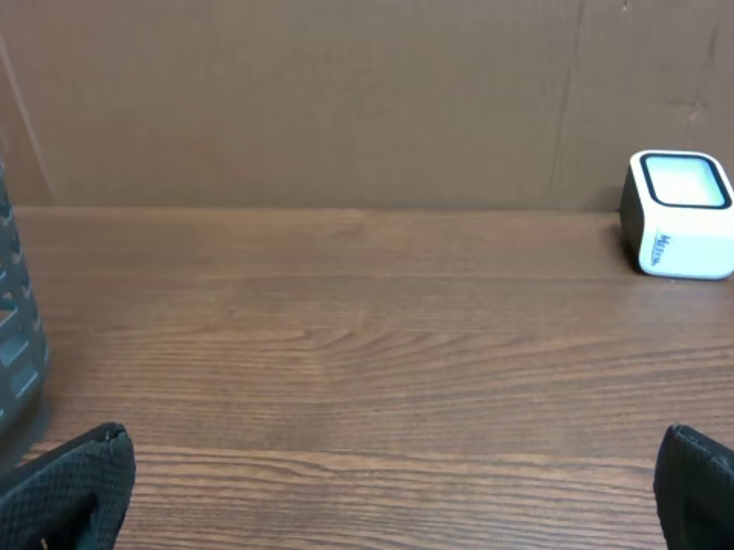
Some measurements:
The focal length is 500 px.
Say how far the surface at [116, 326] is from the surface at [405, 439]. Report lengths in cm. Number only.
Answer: 27.1
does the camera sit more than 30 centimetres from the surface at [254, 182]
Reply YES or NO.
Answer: YES
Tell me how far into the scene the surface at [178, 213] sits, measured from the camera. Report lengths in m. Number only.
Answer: 0.641
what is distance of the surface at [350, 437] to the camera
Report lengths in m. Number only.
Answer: 0.314
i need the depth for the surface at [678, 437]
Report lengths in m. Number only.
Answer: 0.082
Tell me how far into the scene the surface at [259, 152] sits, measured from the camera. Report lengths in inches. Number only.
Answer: 24.8
